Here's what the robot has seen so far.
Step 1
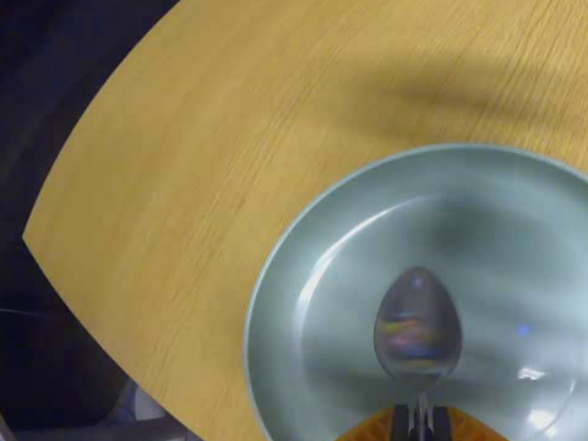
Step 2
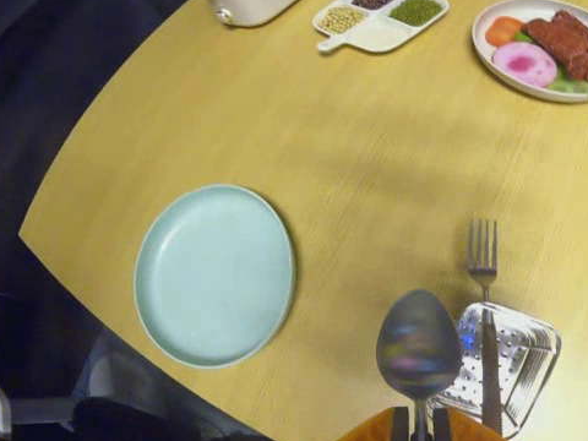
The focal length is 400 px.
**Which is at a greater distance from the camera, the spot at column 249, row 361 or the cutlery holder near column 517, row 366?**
The spot at column 249, row 361

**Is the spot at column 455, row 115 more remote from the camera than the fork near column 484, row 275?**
Yes

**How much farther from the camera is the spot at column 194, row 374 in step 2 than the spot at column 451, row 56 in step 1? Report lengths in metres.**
0.184 m

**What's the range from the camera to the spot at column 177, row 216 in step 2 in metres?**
0.460 m

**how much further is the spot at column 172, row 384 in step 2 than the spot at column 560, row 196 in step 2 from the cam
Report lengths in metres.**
0.734 m

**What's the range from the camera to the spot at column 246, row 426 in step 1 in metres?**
0.207 m

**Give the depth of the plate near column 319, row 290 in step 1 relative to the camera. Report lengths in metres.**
0.199 m

